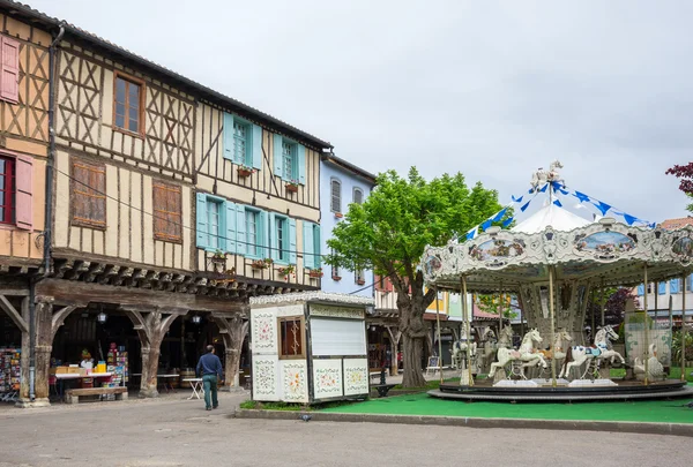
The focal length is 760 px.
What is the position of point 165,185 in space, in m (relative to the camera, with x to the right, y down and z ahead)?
(-5.39, -1.45, 22.55)

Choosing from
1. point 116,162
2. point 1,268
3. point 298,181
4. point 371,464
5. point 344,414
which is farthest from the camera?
point 298,181

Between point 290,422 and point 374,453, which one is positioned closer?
point 374,453

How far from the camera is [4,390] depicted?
20406mm

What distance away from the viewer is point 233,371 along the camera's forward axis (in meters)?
25.5

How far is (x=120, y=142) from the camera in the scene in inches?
833

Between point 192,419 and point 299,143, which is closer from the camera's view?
point 192,419

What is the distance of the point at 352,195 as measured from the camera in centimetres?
3247

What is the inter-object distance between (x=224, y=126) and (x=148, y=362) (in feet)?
26.7

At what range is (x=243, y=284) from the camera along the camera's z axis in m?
25.0

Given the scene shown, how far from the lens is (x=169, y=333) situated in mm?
27812

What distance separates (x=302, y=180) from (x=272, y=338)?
13.4 meters

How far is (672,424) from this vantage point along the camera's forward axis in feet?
35.2

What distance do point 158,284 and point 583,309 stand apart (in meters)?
12.0

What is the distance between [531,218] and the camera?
18.5 m

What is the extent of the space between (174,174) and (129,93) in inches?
107

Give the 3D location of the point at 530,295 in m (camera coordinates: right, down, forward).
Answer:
(4.69, 1.59, 19.27)

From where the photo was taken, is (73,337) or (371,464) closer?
(371,464)

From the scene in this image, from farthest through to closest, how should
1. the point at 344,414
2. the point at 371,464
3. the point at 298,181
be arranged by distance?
the point at 298,181 > the point at 344,414 > the point at 371,464

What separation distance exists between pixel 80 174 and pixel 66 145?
2.69 ft

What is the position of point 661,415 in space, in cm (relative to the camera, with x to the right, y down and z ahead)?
(509, 295, 1223)

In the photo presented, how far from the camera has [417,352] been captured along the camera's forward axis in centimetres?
2266

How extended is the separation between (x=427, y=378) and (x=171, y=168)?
13443 millimetres
